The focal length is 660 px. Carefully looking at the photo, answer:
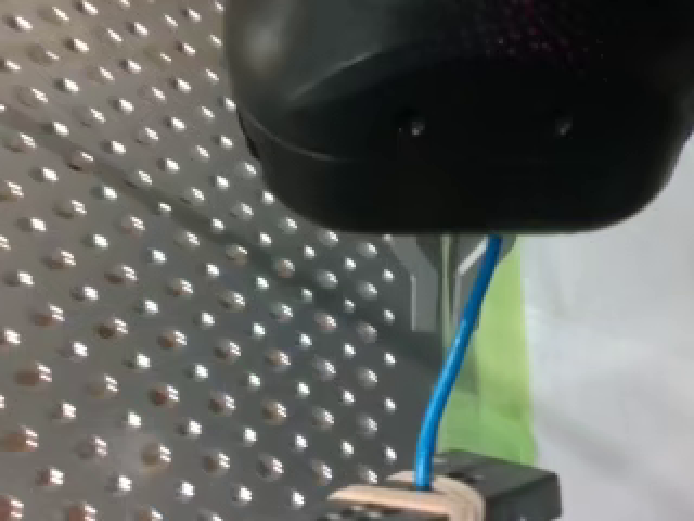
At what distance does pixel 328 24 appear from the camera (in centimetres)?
7.4

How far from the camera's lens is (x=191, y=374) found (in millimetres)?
241

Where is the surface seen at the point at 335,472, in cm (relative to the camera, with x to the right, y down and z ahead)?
(-0.4, 8.0, 24.8)

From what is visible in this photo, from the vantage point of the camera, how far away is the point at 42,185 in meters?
0.239

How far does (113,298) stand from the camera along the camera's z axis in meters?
0.235

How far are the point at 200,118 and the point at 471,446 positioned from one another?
0.598ft

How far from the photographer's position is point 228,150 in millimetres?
284

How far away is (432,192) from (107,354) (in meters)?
0.172

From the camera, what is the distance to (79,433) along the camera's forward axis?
0.698 ft

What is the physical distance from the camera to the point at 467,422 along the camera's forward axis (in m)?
0.287

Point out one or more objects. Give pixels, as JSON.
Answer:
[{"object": "blue cable", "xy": [458, 359]}, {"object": "clip", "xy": [441, 496]}]

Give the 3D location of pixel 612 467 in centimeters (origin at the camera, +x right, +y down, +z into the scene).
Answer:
(13.7, 10.7, 32.9)

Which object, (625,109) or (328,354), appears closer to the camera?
(625,109)

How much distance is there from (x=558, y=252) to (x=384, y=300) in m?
0.131

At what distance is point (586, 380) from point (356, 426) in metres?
0.149

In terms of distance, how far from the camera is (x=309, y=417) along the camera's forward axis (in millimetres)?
252

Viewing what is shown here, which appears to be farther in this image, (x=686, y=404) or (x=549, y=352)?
(x=686, y=404)

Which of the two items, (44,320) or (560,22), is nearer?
(560,22)
